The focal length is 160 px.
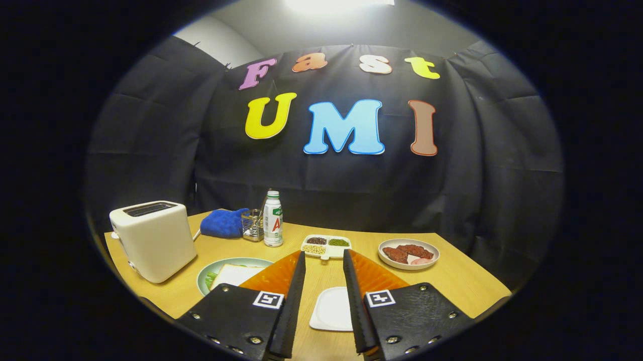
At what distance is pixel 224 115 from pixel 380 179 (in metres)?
1.036

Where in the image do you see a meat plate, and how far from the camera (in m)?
(408, 253), 0.429 m

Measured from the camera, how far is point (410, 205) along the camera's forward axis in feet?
2.088

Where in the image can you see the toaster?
(153, 240)

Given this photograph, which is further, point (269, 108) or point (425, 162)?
point (269, 108)

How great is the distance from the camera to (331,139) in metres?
0.669

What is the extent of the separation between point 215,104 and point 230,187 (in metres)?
0.744

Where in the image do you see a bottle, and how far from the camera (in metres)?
(272, 219), 0.471 metres

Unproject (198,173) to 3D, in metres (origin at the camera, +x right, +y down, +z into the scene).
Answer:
(-0.883, -0.106, 0.885)

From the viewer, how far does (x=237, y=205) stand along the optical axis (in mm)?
809

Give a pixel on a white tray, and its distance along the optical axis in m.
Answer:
(333,310), 0.215 m

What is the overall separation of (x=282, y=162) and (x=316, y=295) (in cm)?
63.5

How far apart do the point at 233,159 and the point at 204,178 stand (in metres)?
0.321

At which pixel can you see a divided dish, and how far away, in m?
(325, 245), 0.496 m

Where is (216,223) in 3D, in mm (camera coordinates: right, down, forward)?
(-383, 148, 470)

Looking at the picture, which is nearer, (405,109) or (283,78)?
(405,109)

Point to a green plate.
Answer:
(202,282)

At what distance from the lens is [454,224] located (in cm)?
58.8

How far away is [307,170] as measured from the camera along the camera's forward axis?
705 mm

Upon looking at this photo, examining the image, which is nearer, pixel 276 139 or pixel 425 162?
pixel 425 162

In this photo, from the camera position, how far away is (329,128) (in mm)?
672

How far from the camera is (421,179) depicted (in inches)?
24.16

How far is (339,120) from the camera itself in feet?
2.165
